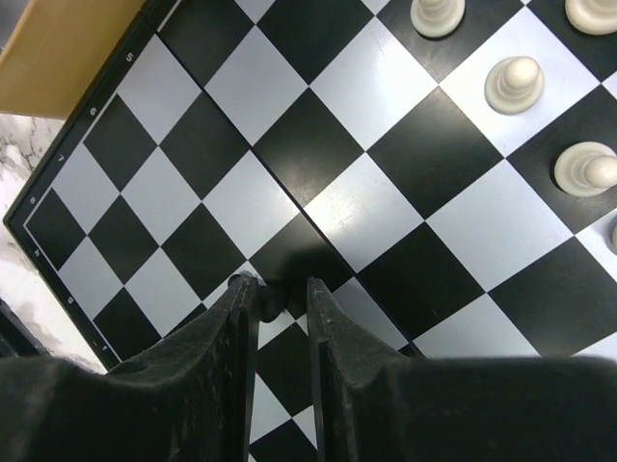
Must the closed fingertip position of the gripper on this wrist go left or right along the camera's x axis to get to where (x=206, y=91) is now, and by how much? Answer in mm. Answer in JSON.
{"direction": "left", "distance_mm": 31}

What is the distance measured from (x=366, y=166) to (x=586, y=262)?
0.245 feet

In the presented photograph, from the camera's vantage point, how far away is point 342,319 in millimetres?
102

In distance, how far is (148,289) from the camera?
193 millimetres

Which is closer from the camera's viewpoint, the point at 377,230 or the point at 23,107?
the point at 377,230

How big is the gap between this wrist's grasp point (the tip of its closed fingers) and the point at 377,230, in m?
0.040

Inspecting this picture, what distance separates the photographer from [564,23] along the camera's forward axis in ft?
0.398

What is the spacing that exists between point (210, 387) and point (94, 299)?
165 mm

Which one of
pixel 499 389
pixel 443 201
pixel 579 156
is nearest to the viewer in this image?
pixel 499 389

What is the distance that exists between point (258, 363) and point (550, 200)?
0.413 ft

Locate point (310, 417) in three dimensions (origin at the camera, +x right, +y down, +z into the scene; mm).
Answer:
(1, 78, 174)

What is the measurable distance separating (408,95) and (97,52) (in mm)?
134

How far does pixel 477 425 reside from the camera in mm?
31

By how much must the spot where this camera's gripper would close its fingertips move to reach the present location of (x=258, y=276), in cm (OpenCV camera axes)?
(-1.1, -0.1, 2.2)

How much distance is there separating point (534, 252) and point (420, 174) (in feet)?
0.143

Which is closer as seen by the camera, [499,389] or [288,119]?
[499,389]

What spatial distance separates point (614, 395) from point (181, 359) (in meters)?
0.064

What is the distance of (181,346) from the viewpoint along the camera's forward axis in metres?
0.085

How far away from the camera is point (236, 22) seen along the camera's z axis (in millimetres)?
156

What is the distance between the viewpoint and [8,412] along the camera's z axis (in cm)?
3.1

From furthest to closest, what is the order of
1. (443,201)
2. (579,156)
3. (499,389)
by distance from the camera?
1. (443,201)
2. (579,156)
3. (499,389)

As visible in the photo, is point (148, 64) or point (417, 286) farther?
point (148, 64)

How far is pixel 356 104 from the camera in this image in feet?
0.478

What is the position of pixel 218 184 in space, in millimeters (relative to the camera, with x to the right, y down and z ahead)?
(-37, -19, 170)

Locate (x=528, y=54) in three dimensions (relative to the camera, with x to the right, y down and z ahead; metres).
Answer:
(0.066, -0.053, 0.126)

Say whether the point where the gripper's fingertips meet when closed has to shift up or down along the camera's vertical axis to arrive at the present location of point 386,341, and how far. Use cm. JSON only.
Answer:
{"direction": "down", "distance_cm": 2.1}

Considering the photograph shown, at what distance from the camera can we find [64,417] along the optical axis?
33mm
